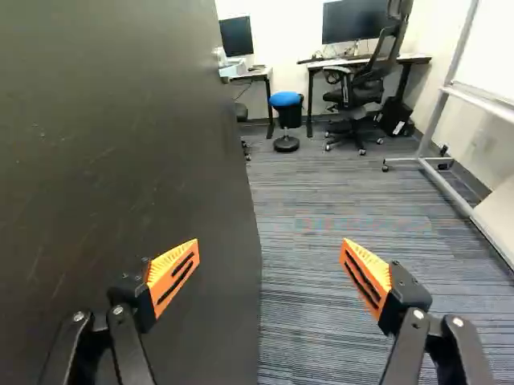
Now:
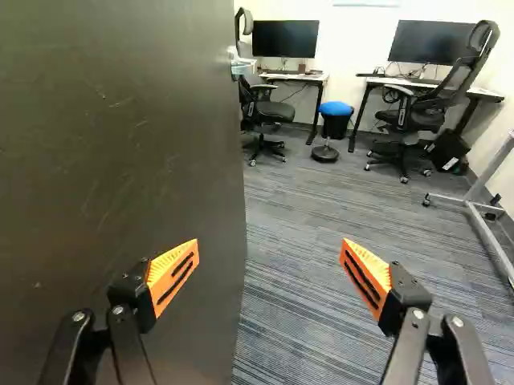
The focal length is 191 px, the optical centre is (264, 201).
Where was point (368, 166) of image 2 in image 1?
[328, 146]
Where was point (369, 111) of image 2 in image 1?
[317, 95]
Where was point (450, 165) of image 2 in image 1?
[398, 129]
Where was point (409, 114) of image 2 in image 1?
[352, 90]
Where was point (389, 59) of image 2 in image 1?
[324, 42]
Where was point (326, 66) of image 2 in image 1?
[267, 61]
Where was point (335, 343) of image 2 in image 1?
[329, 319]
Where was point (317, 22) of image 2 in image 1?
[247, 18]
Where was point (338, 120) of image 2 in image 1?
[291, 109]
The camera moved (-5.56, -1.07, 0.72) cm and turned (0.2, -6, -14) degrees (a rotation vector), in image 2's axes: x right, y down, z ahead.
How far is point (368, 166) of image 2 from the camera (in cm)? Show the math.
Same point in image 1: (328, 146)
Lens distortion: small
Corrected for the turn = (328, 146) rotated by (-0.2, 6, 14) degrees = (363, 165)
Parallax in x = 363 - 368 = -5 px, too small to triangulate
Depth by eye: about 202.2 cm
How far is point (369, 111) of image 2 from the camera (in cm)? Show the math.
Same point in image 1: (317, 95)
Lens distortion: small
Corrected for the turn = (317, 95) rotated by (-0.2, 6, 14) degrees = (364, 110)
Parallax in x = 364 - 369 = -5 px, too small to triangulate
Depth by eye: about 253.2 cm
